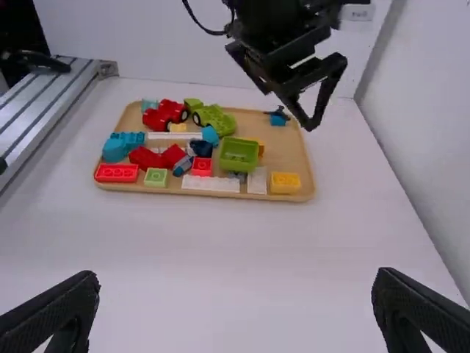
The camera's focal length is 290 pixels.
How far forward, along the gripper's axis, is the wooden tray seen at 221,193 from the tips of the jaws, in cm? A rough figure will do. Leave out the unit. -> 35
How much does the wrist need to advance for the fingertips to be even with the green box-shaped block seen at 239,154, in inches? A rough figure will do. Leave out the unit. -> 17
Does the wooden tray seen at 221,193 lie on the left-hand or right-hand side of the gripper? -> left
